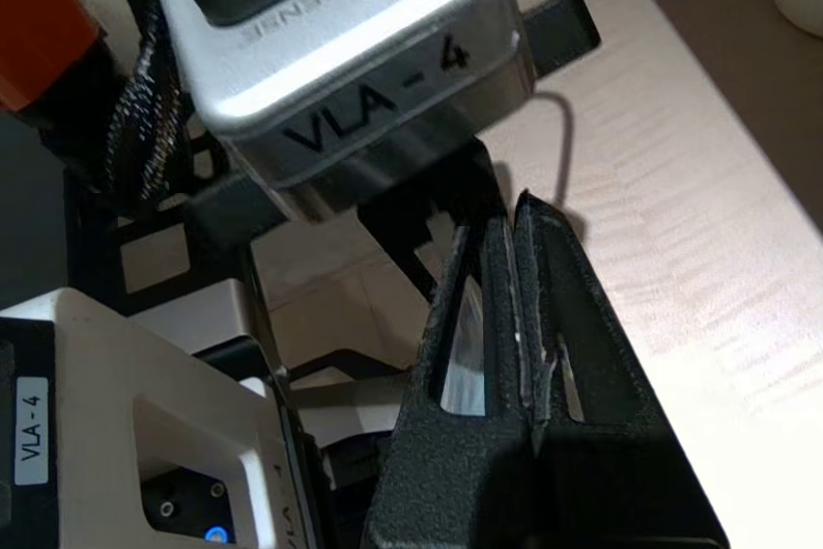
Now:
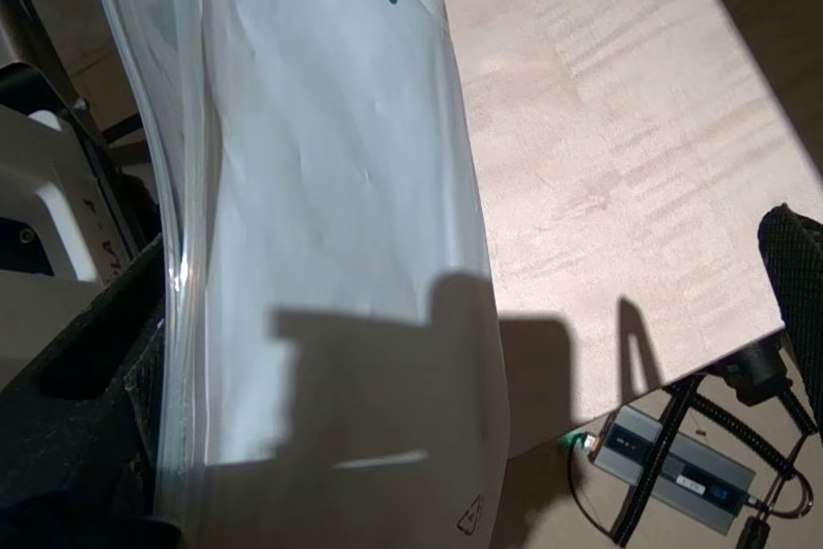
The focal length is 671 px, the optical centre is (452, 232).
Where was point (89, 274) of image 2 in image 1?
[269, 541]
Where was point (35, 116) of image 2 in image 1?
[247, 383]
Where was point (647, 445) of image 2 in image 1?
out of view
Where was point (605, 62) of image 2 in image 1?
[783, 400]
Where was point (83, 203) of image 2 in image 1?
[273, 468]
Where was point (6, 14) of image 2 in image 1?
[242, 293]
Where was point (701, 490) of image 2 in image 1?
out of view
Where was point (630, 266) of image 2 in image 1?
out of view
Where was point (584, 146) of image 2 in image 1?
[764, 484]
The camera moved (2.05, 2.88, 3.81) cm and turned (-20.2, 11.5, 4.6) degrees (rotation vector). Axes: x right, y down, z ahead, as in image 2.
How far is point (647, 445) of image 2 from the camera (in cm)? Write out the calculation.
In image 1: out of view, so can't triangulate
Estimated depth ≈ 97.3 cm
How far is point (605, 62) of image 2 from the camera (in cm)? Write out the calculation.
In image 1: (783, 400)
Lens distortion: small
Without the rotation = (783, 400) rotated by (20.2, -11.5, -4.6) degrees = (626, 136)
Shift in y = 136 − 62 = 74 px
Pixels from centre = 136 − 232 = -96 px
Depth = (focal length × move down − pixels from centre × move ahead) / shift = (671 × 2.88 − (-96) × 3.81) / 74 = (1932.48 − (-365.76)) / 74 = 2298.24 / 74 = 31.1 cm
